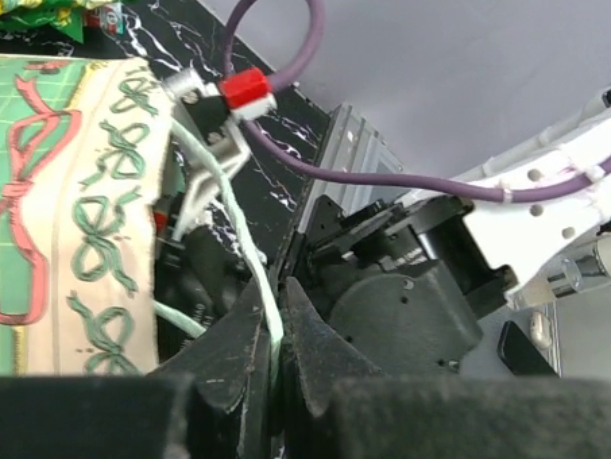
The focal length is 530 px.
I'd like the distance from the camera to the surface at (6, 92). Around 19.2 centimeters.
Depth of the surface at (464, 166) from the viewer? Around 81.7 centimeters.
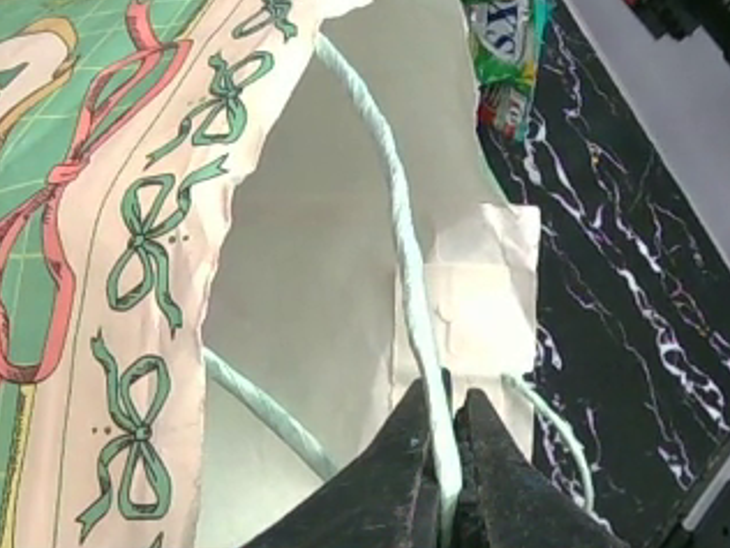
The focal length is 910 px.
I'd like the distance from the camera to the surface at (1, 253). Around 17.5 centimeters.
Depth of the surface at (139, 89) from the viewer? Around 18.9 centimeters.
